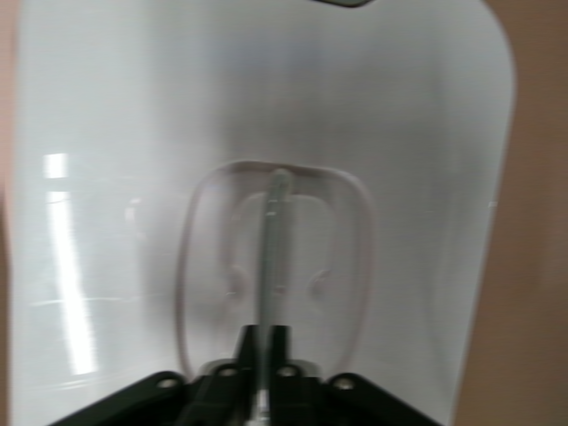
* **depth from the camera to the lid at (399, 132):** 19.7 centimetres
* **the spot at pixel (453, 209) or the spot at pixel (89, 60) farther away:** the spot at pixel (453, 209)
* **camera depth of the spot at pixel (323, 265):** 19.7 centimetres
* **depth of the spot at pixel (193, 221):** 18.1 centimetres
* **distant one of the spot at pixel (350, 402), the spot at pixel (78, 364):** the spot at pixel (78, 364)
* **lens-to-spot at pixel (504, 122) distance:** 22.6 centimetres
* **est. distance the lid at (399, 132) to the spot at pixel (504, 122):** 8.5 centimetres
